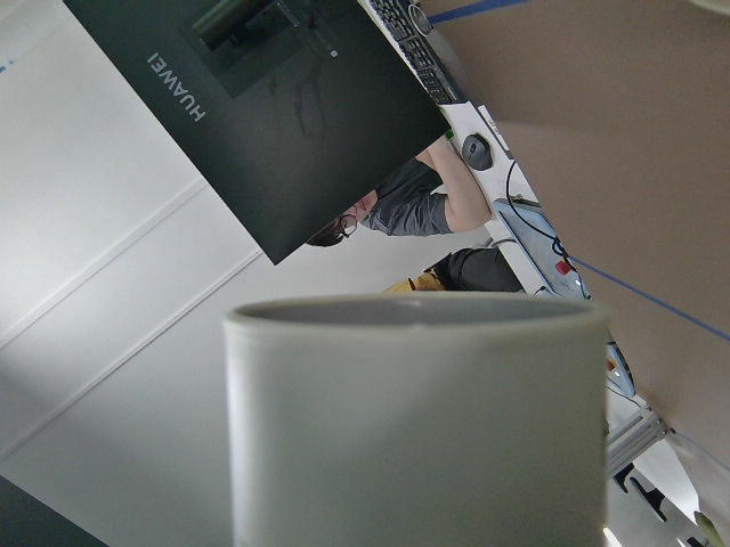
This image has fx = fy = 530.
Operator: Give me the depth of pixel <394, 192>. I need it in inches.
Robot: Approximately 59.5 inches.
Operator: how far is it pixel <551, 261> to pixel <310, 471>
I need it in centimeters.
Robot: I'd say 111.3 centimeters.
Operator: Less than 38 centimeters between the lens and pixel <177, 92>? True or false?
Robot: False.
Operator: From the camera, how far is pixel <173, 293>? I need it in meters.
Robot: Around 2.574 meters.
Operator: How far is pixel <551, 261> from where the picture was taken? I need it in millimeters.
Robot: Maybe 1138 millimeters.
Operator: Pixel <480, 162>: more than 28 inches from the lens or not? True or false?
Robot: True.
